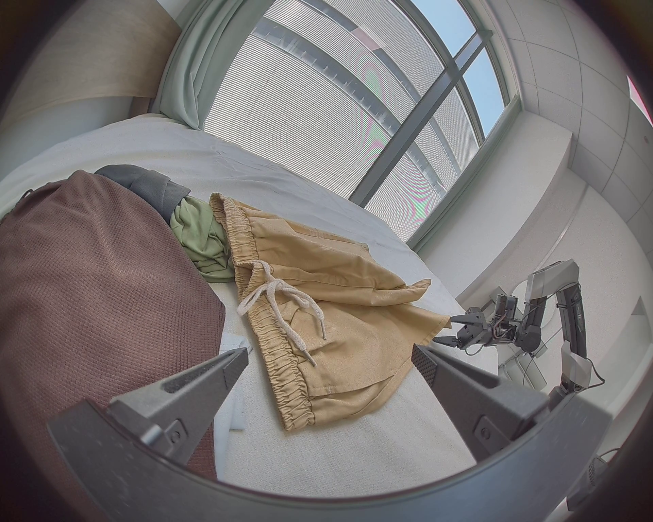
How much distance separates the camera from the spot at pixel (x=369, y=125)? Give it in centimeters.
The depth is 112.5 cm.

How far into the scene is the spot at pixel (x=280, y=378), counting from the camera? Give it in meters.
Roughly 0.138 m.

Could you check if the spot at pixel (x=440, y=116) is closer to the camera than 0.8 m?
no

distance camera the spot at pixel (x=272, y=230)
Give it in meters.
Somewhere near 0.210 m.

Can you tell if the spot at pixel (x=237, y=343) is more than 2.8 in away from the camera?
yes

